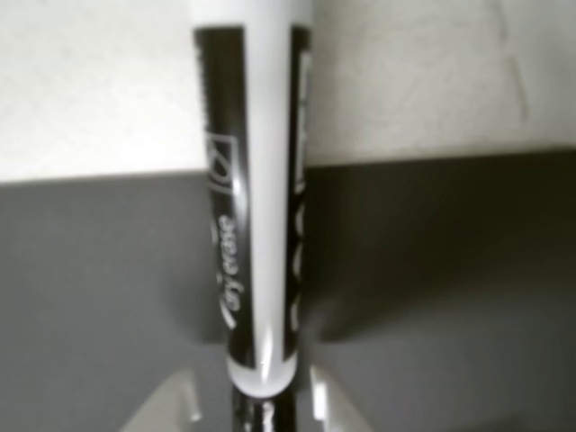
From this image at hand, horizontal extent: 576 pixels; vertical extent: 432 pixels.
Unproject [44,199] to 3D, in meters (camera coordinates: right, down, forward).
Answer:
(-0.057, -0.005, 0.074)

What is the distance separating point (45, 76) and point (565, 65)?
0.099 m

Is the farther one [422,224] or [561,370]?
[561,370]

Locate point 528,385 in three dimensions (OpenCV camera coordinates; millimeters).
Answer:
(82, 56, 104)

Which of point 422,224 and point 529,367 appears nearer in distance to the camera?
point 422,224

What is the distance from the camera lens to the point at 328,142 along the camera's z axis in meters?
0.067

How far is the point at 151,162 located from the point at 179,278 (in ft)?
0.106

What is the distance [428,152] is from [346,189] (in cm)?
1.9

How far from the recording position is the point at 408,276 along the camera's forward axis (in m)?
0.084

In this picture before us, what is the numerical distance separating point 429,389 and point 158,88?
119mm

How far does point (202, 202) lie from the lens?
7.4 centimetres

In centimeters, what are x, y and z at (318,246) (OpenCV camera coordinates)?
(0.8, 0.7, 8.0)

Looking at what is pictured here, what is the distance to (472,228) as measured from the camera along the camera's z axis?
0.077 meters

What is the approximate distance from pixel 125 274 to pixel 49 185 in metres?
0.028

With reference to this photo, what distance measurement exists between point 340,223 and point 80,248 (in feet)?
0.218

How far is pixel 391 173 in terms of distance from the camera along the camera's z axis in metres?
0.070

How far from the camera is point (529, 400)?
107 millimetres

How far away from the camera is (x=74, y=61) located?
5.9cm

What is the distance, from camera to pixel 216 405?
0.108 m

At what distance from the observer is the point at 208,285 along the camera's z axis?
3.34 inches
